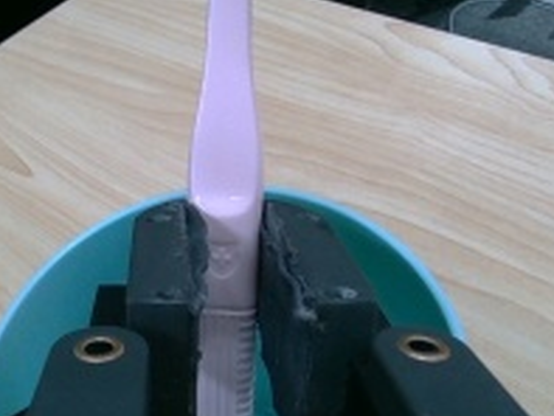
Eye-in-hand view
**Question:** depth from camera for the toothbrush at (229, 122)
**Answer:** Roughly 0.092 m.

**Question:** What's the distance to the cup at (389, 265) from the camera position?
**Answer:** Roughly 0.103 m.

**Question:** Tell me the distance between the toothbrush at (229, 122) and the surface at (347, 229).
**Answer:** Roughly 0.030 m.

